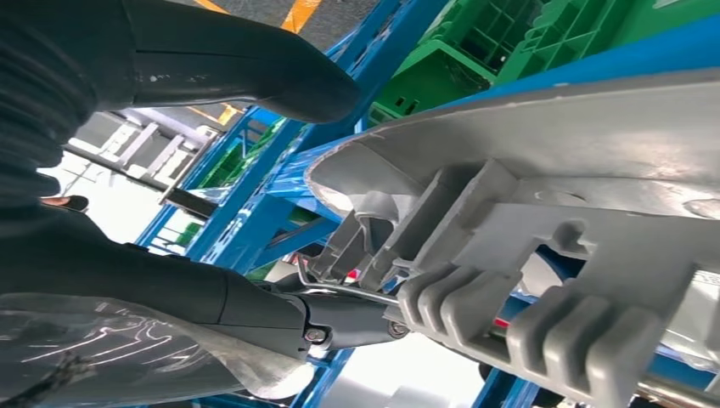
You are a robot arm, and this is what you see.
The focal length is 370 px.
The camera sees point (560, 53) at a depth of 293 mm.
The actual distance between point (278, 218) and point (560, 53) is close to 275 mm.
